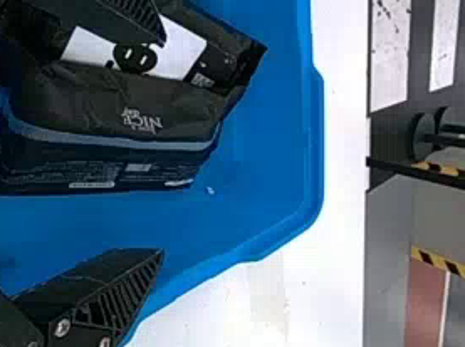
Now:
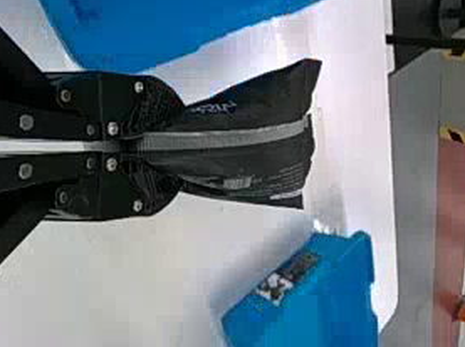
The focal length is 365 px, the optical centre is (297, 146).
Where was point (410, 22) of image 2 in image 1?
[387, 144]
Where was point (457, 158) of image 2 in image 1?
[427, 279]
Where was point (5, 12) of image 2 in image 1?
out of view
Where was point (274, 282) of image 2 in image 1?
out of view
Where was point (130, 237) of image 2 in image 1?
out of view
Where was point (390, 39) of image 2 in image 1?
[368, 162]
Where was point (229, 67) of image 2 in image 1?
hidden
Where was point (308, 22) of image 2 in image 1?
hidden
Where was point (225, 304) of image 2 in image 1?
out of view
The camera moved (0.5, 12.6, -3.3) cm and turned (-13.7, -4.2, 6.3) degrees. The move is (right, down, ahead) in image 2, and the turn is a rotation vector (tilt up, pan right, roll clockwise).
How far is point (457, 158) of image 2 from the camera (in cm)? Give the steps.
Match in image 1: (427, 279)
Lens distortion: small
Corrected for the turn = (427, 279) rotated by (13.7, 4.2, -6.3) degrees = (459, 173)
Parallax in y = 173 − 158 = 15 px
Pixels from centre = 173 − 146 = 27 px
Depth = (focal length × move down − pixels from centre × move ahead) / parallax = (365 × 12.6 − 27 × (-3.3)) / 15 = (4599 − (-89.1)) / 15 = 4688.1 / 15 = 312.5 cm
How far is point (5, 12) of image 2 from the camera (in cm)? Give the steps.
Match in image 1: out of view, so can't triangulate
Depth ≈ 22.7 cm
